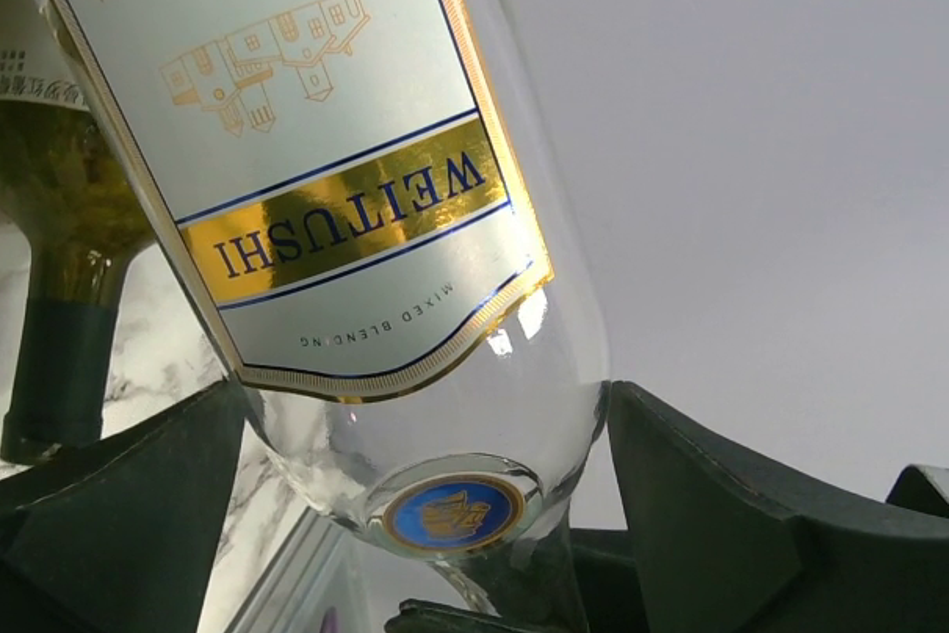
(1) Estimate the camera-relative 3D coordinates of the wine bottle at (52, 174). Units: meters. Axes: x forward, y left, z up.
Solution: (0.193, 0.127, 0.045)
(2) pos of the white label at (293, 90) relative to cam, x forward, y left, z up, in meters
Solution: (0.097, 0.025, 0.036)
